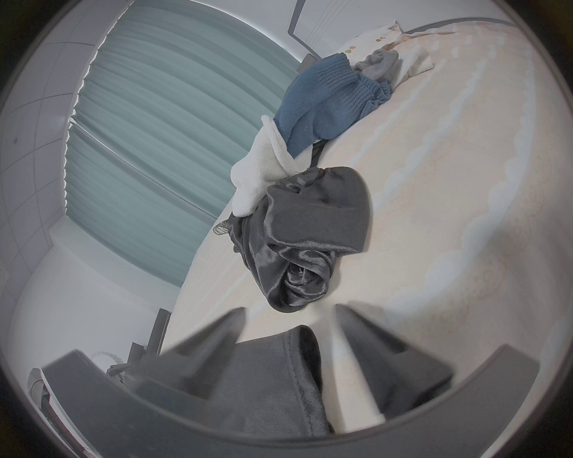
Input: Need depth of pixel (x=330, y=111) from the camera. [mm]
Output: 199 millimetres
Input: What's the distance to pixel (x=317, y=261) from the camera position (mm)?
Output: 113 millimetres
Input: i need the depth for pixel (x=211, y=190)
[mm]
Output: 1455 millimetres
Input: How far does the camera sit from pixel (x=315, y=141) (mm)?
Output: 238 millimetres
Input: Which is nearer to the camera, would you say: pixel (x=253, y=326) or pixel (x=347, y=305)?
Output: Pixel (x=347, y=305)
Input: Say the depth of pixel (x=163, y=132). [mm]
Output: 1041 millimetres
